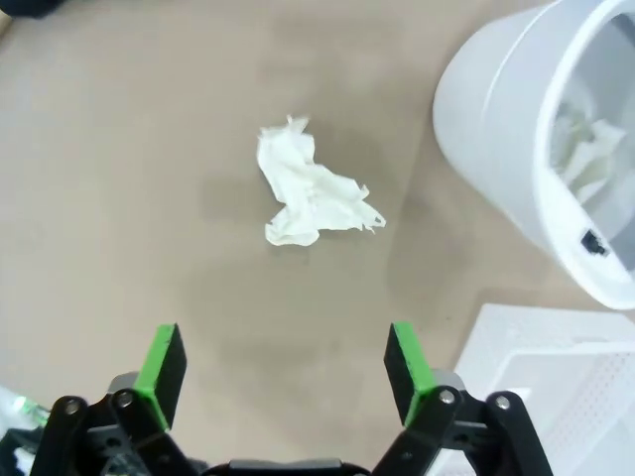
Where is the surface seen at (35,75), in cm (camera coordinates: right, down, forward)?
(-23.3, -14.1, 20.7)

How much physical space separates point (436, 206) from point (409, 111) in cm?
7.0

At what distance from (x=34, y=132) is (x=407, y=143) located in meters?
0.30

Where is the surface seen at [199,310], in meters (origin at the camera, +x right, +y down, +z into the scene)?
(-0.100, 0.055, 0.294)

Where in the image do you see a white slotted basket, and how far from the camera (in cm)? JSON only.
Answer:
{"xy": [556, 362], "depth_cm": 31.9}

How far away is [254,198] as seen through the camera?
0.25 metres

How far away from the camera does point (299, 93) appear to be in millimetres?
219

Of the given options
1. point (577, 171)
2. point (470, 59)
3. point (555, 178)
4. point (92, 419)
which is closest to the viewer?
point (92, 419)

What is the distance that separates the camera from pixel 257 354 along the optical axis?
0.31 metres

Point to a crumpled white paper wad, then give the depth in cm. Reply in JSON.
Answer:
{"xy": [314, 193], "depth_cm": 22.8}

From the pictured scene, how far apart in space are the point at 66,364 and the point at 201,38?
0.38 m

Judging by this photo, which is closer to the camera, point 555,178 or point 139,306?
point 555,178

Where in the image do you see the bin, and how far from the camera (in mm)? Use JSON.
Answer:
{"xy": [541, 139], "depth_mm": 100}

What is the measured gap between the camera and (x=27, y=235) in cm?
27.0

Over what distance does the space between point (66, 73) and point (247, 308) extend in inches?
9.64

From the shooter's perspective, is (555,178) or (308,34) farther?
(308,34)

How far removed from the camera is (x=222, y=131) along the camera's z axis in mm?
231

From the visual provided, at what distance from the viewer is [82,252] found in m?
0.28

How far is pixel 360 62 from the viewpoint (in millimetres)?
209

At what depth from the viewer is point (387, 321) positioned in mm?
292
